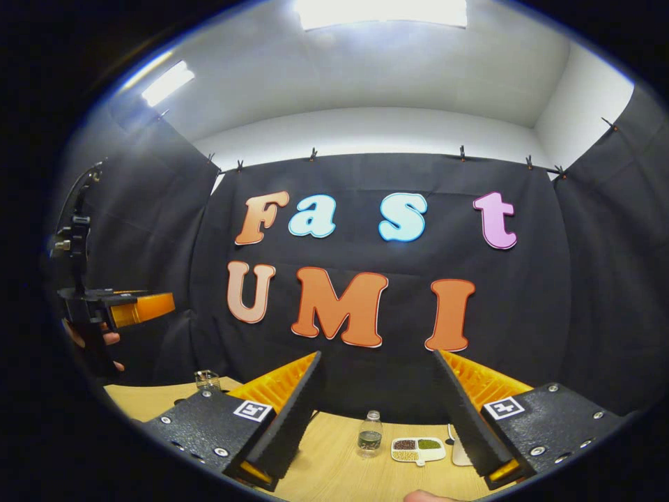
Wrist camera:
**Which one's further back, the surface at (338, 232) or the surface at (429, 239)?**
the surface at (338, 232)

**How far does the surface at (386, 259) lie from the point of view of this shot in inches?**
27.7 in

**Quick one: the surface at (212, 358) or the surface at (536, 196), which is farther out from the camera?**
the surface at (212, 358)

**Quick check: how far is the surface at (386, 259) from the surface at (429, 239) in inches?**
6.4 in

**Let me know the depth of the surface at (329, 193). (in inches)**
34.7 in

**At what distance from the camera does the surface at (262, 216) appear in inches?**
36.0 in

